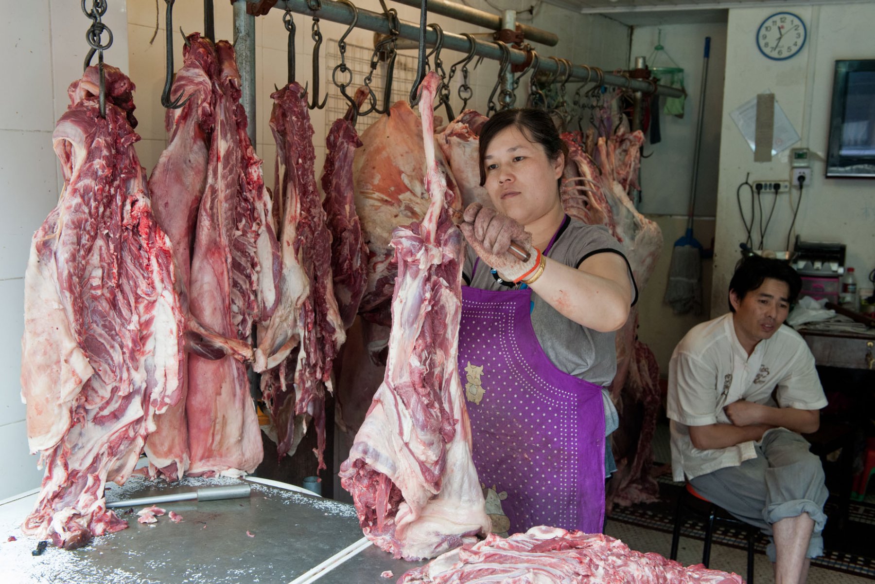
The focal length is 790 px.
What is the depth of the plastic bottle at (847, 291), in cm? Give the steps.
Edges: (850, 267), (848, 308)
Actual size ≈ 29.9 cm
Size in the image = √((850 − 848)² + (308 − 267)²) = 41 px
Distance from the camera = focal length × actual size ÷ size in the image = 790 × 29.9 ÷ 41 = 576.1 cm
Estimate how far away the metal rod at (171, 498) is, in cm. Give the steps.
Edges: (106, 503), (250, 489)
Actual size ≈ 37.2 cm
Size in the image = √((250 − 106)² + (503 − 489)²) = 145 px
Distance from the camera = focal length × actual size ÷ size in the image = 790 × 37.2 ÷ 145 = 202.7 cm
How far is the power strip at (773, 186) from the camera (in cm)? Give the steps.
Edges: (753, 186), (789, 186)
Actual size ≈ 27.6 cm
Size in the image = 789 − 753 = 36 px
Distance from the camera = focal length × actual size ÷ size in the image = 790 × 27.6 ÷ 36 = 605.7 cm
